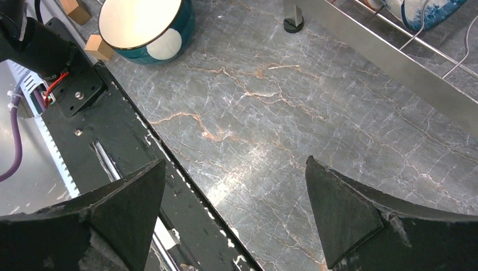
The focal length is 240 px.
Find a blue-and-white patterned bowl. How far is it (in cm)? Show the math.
Pixel: (146, 26)
Edge pixels: (100, 32), (193, 32)
Apparent size = 193 - 100 = 93 px
True size: about 10.7 cm
Distance from the camera = focal length * true size / apparent size = 240 * 10.7 / 93 = 27.6 cm
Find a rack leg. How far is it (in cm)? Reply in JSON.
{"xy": [296, 28], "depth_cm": 27.7}
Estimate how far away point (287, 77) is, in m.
0.268
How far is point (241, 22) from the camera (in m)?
0.308
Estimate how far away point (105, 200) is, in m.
0.083
